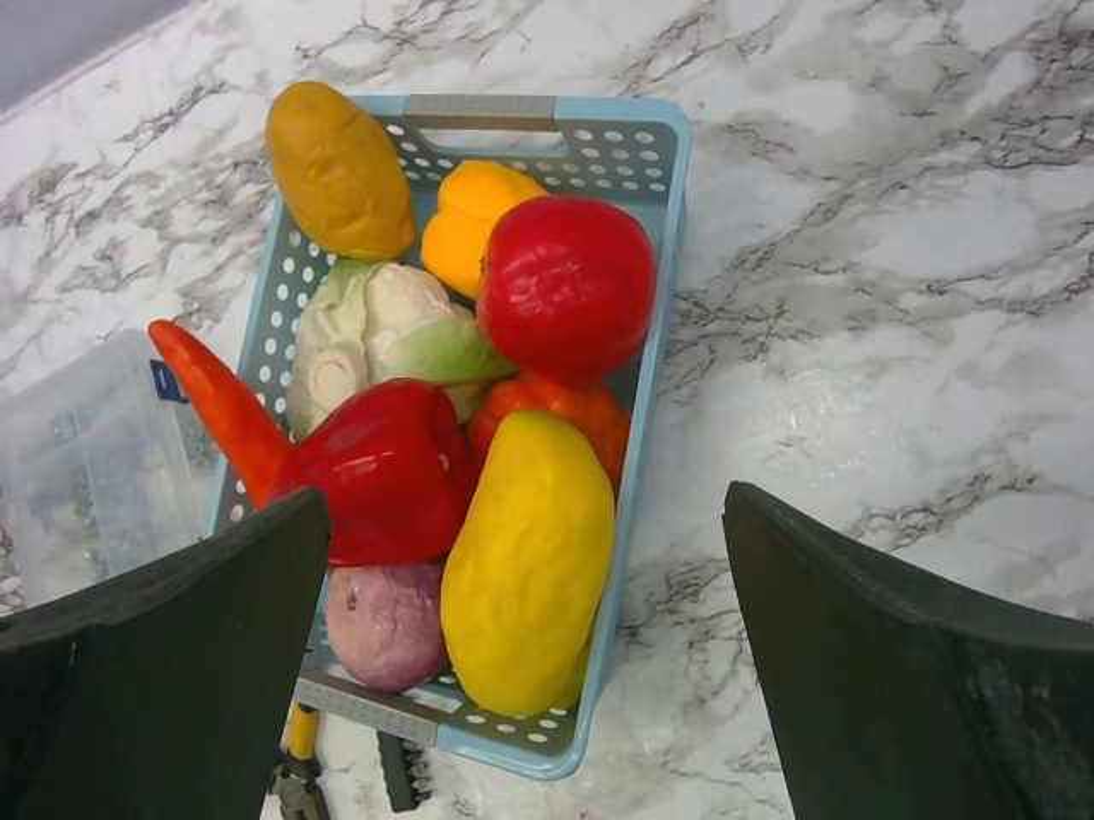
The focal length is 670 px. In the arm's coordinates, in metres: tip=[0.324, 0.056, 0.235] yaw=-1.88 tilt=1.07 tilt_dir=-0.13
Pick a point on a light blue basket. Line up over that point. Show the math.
Light blue basket: pixel (621, 152)
Where the gripper would land: (667, 517)
Error right in the picture: about -0.006 m
Error up in the picture: about 0.174 m
Picture right, in the arm's axes = (cos(yaw), sin(yaw)) = (cos(-1.88), sin(-1.88)) = (-0.304, -0.953)
Picture up, in the arm's axes = (-sin(yaw), cos(yaw)) = (0.953, -0.304)
Move = error right * picture right + error up * picture up = -0.006 * (-0.304, -0.953) + 0.174 * (0.953, -0.304) = (0.168, -0.047) m
New position = tip + move = (0.324, 0.056) + (0.168, -0.047) = (0.492, 0.009) m
Length of the move = sqrt(0.168^2 + (-0.047)^2) = 0.174 m
Lined up already (within 0.02 m)? 0.174 >= 0.02, so no
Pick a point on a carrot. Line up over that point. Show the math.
Carrot: pixel (245, 431)
Where the gripper would land: (667, 517)
Error right in the picture: about -0.181 m
Error up in the picture: about 0.041 m
Picture right, in the arm's axes = (cos(yaw), sin(yaw)) = (cos(-1.88), sin(-1.88)) = (-0.304, -0.953)
Picture up, in the arm's axes = (-sin(yaw), cos(yaw)) = (0.953, -0.304)
Move = error right * picture right + error up * picture up = -0.181 * (-0.304, -0.953) + 0.041 * (0.953, -0.304) = (0.094, 0.160) m
New position = tip + move = (0.324, 0.056) + (0.094, 0.160) = (0.418, 0.216) m
Length of the move = sqrt(0.094^2 + 0.160^2) = 0.186 m
Lined up already (within 0.02 m)? 0.186 >= 0.02, so no
